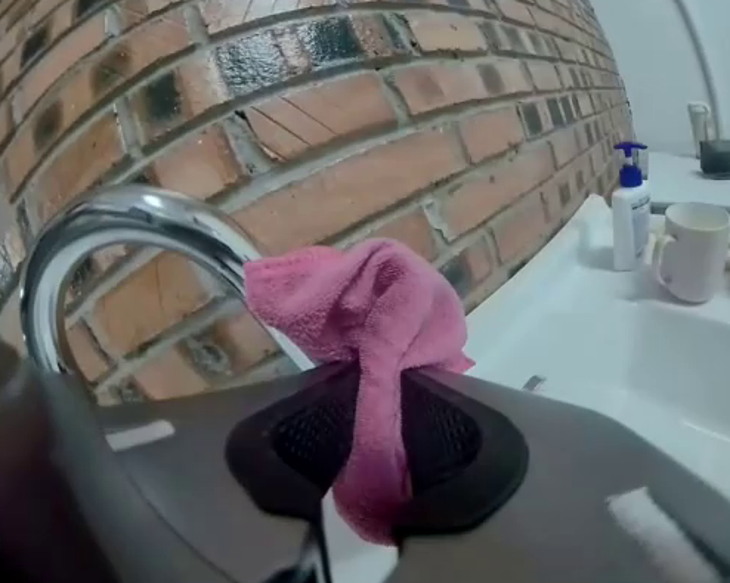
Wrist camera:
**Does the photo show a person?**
nope

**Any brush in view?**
nope

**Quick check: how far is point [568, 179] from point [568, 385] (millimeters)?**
316

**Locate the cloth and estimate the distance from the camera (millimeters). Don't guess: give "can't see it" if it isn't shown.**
[361, 322], 101 millimetres

